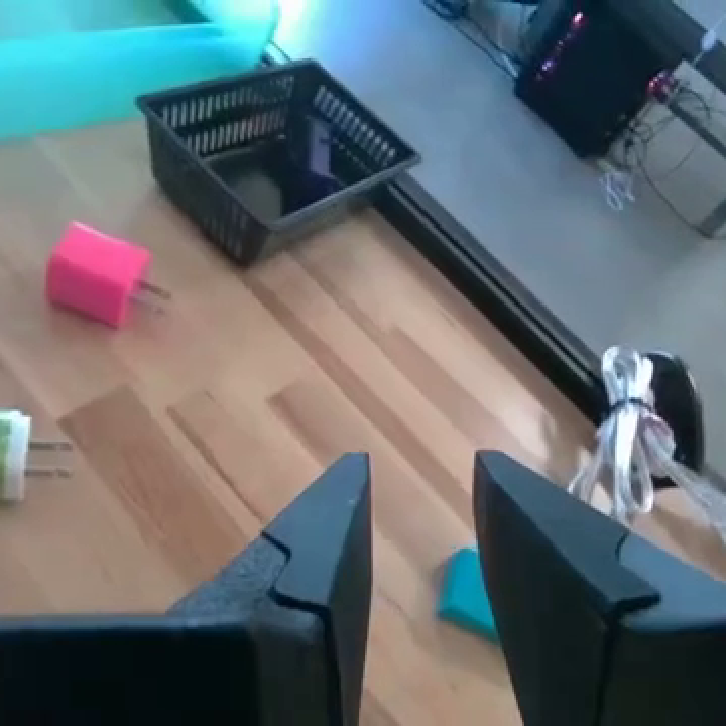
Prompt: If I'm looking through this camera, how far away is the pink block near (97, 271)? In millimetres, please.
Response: Approximately 306 millimetres.

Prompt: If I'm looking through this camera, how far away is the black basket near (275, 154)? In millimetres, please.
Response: Approximately 461 millimetres.

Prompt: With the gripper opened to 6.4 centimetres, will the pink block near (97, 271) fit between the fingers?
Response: Yes.

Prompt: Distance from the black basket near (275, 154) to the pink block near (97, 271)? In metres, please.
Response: Approximately 0.20 metres.

